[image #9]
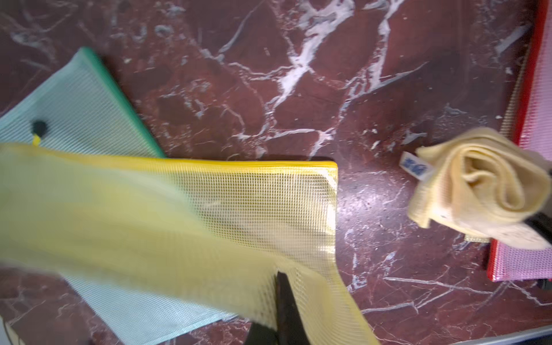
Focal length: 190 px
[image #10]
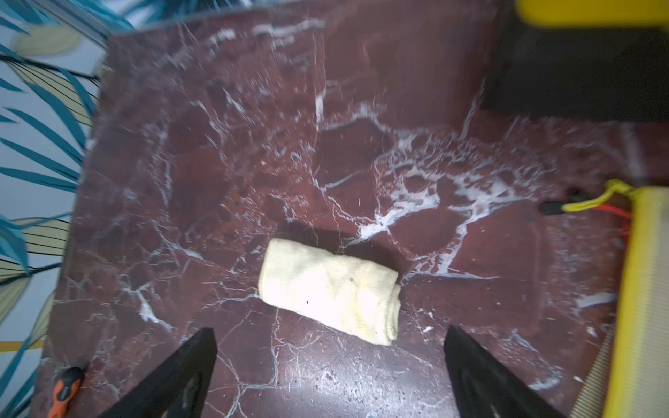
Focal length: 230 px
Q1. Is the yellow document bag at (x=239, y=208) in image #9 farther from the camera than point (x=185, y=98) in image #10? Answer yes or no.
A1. No

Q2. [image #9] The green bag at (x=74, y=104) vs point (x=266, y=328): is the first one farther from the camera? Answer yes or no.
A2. Yes

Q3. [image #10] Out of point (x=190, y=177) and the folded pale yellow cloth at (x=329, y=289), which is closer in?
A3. folded pale yellow cloth at (x=329, y=289)

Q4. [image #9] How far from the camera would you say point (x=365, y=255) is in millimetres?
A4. 247

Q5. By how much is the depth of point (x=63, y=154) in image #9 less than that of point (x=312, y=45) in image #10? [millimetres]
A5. 113

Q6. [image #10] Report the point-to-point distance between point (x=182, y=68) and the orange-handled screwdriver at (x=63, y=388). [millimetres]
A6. 508

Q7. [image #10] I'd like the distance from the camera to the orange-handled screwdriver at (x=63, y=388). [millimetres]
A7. 355

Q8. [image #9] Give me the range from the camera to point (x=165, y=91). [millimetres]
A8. 204

